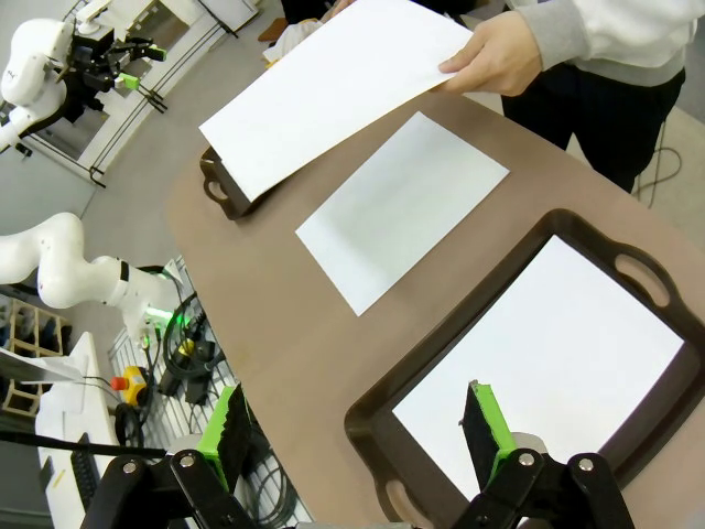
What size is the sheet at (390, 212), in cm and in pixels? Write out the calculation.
Physical span ≈ 29.4 cm
Edge pixels: (327, 274), (464, 141)
Apparent span = sqrt((464 - 327)^2 + (274 - 141)^2) = 191 px
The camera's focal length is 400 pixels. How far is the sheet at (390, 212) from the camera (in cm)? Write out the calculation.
Distance = focal length * physical span / apparent span = 400 * 29.4 / 191 = 61.6 cm
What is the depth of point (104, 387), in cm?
103.1
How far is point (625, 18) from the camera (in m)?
0.285
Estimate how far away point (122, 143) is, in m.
3.764
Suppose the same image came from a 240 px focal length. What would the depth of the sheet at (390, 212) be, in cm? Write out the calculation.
Distance = focal length * physical span / apparent span = 240 * 29.4 / 191 = 36.9 cm
